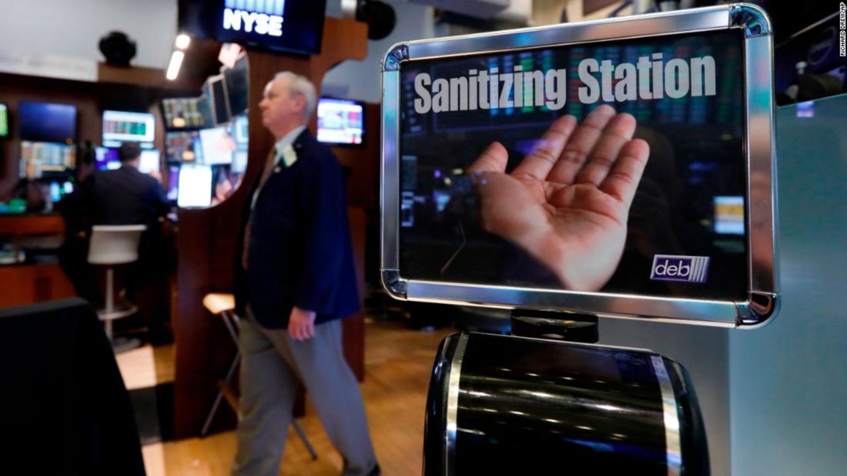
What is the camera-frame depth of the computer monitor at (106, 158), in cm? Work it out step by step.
Edges: (95, 162), (120, 162)
Physical size across the view ≈ 26.2 cm
Apparent size = 120 − 95 = 25 px
Focal length ≈ 510 px
Distance from the camera = focal length × physical size / apparent size = 510 × 26.2 / 25 = 534.5 cm
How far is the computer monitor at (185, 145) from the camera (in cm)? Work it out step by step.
Edges: (165, 146), (200, 146)
Physical size across the view ≈ 33.3 cm
Apparent size = 200 − 165 = 35 px
Distance from the camera = focal length × physical size / apparent size = 510 × 33.3 / 35 = 485.2 cm
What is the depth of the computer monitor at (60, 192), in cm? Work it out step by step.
Edges: (49, 189), (73, 189)
Physical size across the view ≈ 24.5 cm
Apparent size = 73 − 49 = 24 px
Distance from the camera = focal length × physical size / apparent size = 510 × 24.5 / 24 = 520.6 cm
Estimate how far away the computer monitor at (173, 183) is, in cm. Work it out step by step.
Edges: (174, 165), (172, 201)
Physical size across the view ≈ 35.5 cm
Apparent size = √((174 − 172)² + (201 − 165)²) = 36 px
Distance from the camera = focal length × physical size / apparent size = 510 × 35.5 / 36 = 502.9 cm
